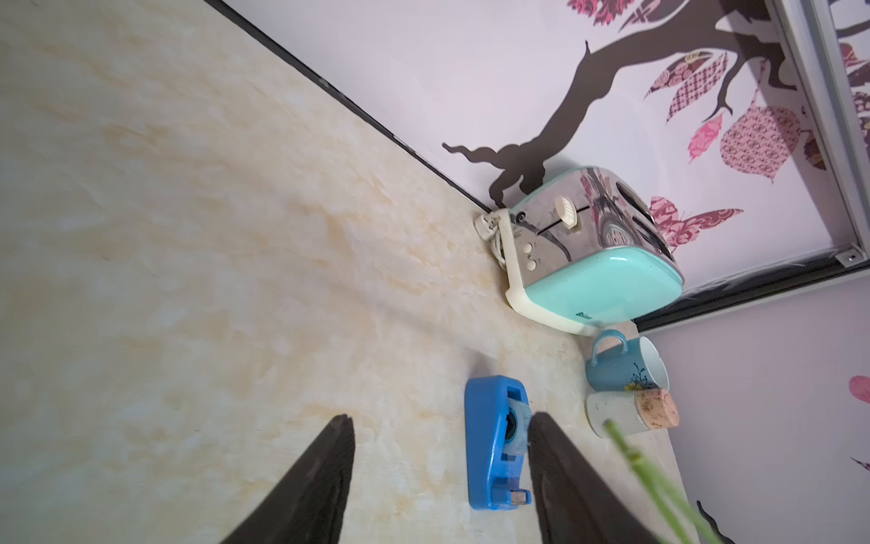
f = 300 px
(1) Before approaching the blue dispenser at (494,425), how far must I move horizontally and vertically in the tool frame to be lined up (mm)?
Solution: 57 mm right, 194 mm down
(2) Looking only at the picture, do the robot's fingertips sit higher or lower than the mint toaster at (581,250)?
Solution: lower
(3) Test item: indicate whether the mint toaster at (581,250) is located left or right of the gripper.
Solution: right
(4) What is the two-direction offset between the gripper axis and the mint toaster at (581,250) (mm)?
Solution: 187 mm right, 80 mm down
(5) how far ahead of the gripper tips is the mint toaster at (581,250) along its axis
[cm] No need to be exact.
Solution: 30 cm
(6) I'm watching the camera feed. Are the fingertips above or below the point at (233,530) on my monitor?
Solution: above
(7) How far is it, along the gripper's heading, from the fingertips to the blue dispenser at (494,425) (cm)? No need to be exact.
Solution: 14 cm
